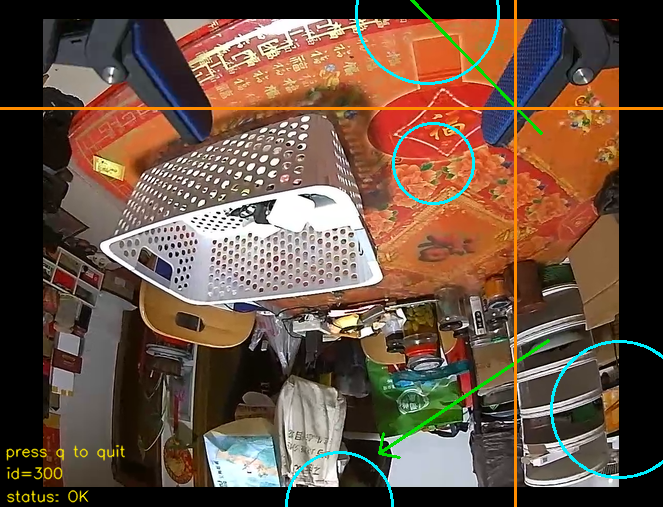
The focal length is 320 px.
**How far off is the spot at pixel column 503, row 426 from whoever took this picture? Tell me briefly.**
107.9 centimetres.

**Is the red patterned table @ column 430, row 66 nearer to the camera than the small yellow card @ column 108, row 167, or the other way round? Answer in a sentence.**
The red patterned table is nearer the lens.

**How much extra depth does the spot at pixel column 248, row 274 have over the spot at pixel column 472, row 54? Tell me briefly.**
Roughly 26.3 centimetres.

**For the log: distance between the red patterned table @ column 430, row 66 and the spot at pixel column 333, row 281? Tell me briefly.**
Approximately 32.6 centimetres.

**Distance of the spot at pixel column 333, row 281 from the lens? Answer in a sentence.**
The depth is 47.7 centimetres.

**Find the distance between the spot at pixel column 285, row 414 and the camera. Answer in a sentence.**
I'd estimate 103.0 centimetres.

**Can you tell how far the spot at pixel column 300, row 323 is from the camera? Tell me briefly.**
Approximately 116.9 centimetres.

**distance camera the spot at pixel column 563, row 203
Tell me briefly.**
Somewhere near 51.4 centimetres.

